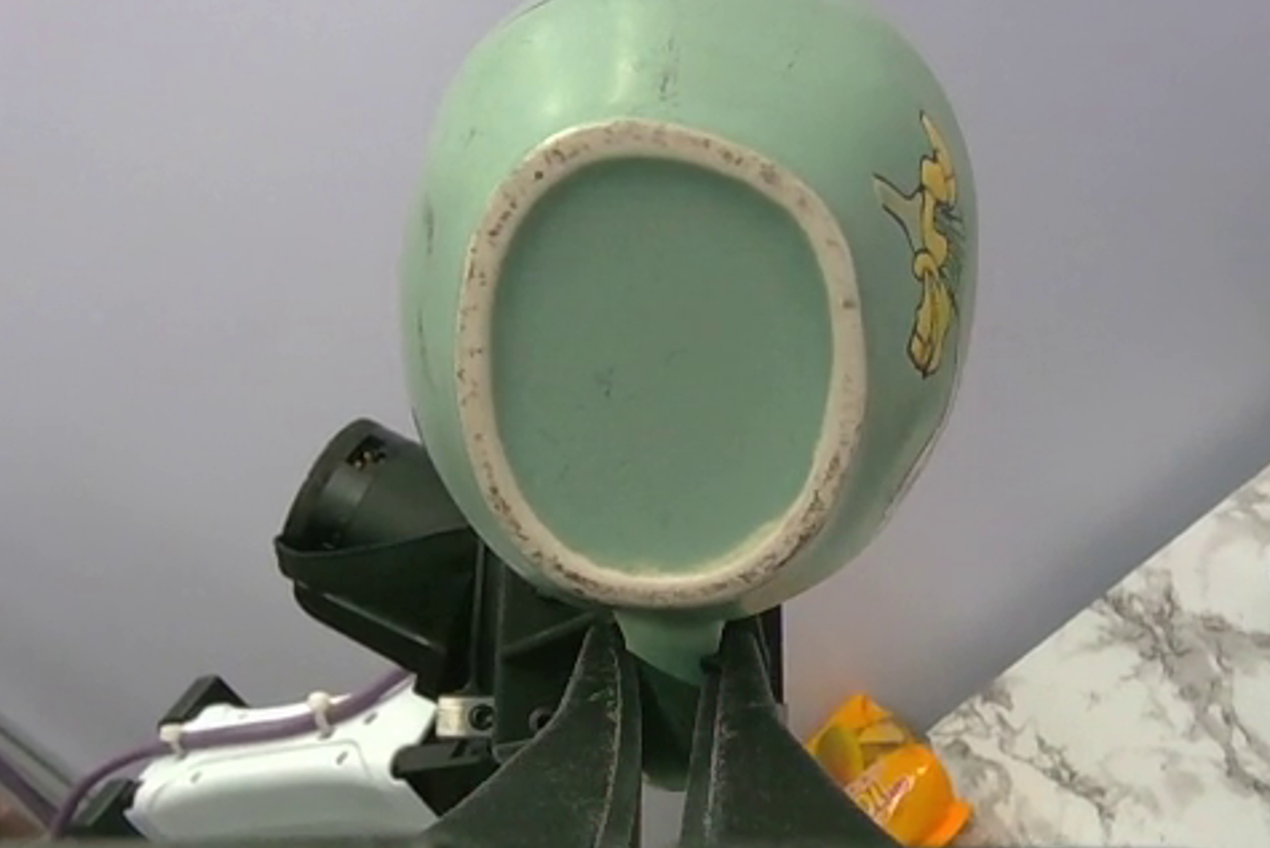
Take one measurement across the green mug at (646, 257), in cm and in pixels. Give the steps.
Actual size ≈ 6.5 cm
Edges: (438, 114), (927, 451)
Apparent size = √((927 − 438)² + (451 − 114)²) = 594 px
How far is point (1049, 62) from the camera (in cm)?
74.0
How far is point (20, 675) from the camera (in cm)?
70.3
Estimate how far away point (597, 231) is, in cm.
9.9
